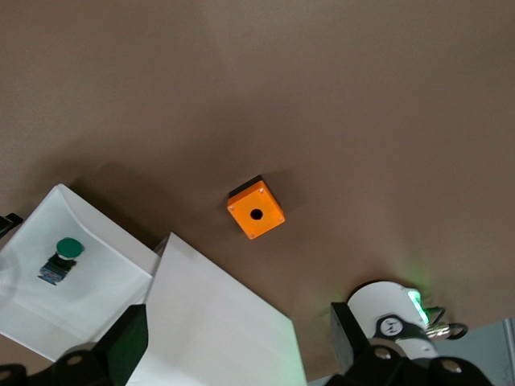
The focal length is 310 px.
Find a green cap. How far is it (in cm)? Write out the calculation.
Pixel: (68, 247)
Edge pixels: (61, 240), (76, 255)
Size in pixels = √((76 − 61)² + (255 − 240)²) = 21 px
Physical size ≈ 3.6 cm
Depth = focal length × physical size / size in pixels = 310 × 3.6 / 21 = 53.1 cm
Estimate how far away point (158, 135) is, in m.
0.539
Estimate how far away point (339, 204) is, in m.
0.612
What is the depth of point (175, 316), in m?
0.454
